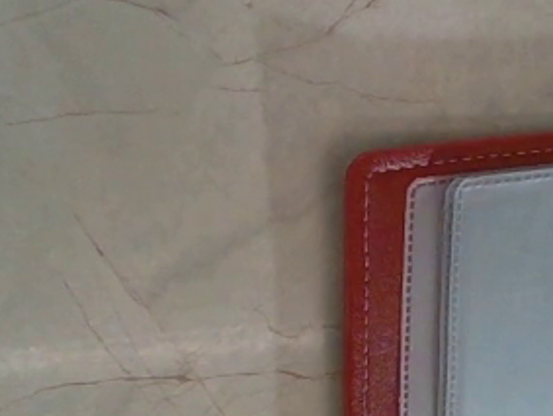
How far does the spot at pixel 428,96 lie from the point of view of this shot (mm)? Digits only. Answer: 143
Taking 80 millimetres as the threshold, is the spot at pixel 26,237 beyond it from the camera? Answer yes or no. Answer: Yes
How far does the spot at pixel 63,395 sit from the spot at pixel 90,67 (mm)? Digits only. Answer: 60
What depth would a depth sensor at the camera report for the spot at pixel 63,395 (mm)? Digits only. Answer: 144
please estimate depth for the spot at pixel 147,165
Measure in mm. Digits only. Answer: 135
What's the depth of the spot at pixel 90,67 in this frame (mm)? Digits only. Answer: 128
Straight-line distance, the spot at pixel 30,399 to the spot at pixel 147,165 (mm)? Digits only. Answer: 48
